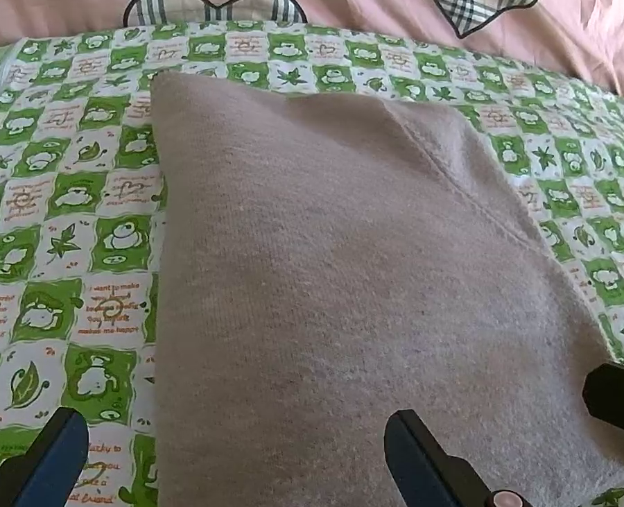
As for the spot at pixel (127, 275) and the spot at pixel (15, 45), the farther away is the spot at pixel (15, 45).
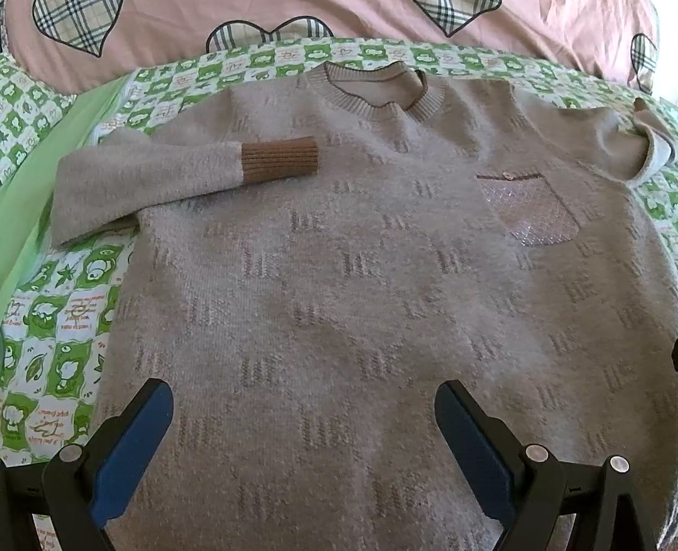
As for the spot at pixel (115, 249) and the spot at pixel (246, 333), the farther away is the spot at pixel (115, 249).
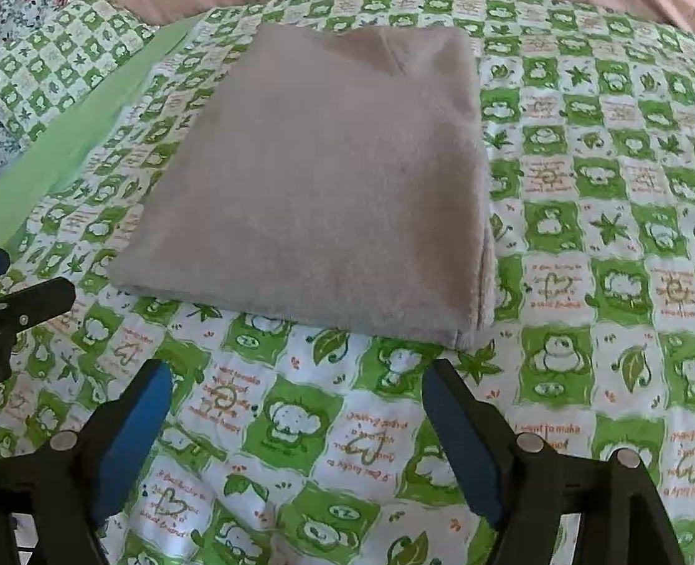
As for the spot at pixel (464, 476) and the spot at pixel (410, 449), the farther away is the spot at pixel (410, 449).
